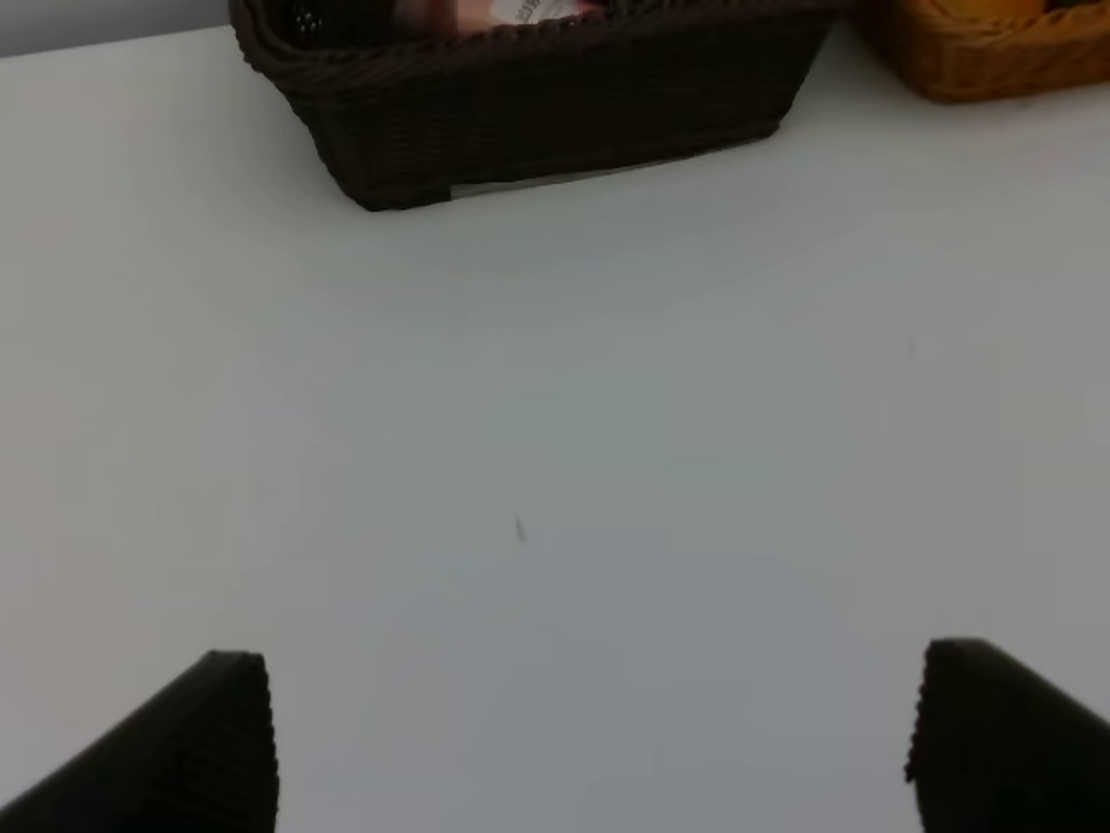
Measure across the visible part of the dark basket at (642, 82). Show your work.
Physical span ≈ 25.4 cm
Edge pixels: (292, 104), (790, 104)
Apparent span = 790 - 292 = 498 px
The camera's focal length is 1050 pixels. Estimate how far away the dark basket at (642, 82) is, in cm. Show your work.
Distance = focal length * physical span / apparent span = 1050 * 25.4 / 498 = 53.6 cm
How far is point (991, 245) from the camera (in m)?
0.552
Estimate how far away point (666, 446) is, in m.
0.468
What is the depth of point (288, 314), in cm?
51.9
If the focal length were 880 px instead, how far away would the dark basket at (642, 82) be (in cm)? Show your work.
Distance = focal length * physical span / apparent span = 880 * 25.4 / 498 = 44.9 cm
